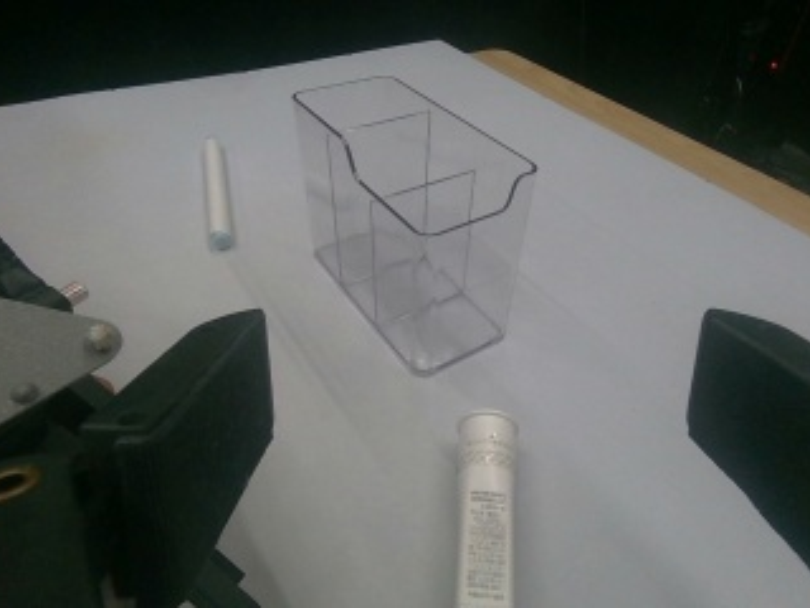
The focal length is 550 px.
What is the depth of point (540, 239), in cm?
37.5
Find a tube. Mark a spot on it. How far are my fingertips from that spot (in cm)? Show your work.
Where the fingertips would meet: pixel (466, 335), depth: about 11.2 cm
Tube: pixel (482, 507), depth: about 20.3 cm
Forward = object depth - fingertip depth = 20.3 - 11.2 = 9.1 cm
Right of the fingertips: about 1.3 cm
Down from the fingertips: about 6.9 cm
Total distance = sqrt(forward^2 + right^2 + down^2) = sqrt(9.1^2 + 1.3^2 + 6.9^2) = 11.5 cm
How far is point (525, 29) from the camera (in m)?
1.33
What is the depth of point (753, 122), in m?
1.85
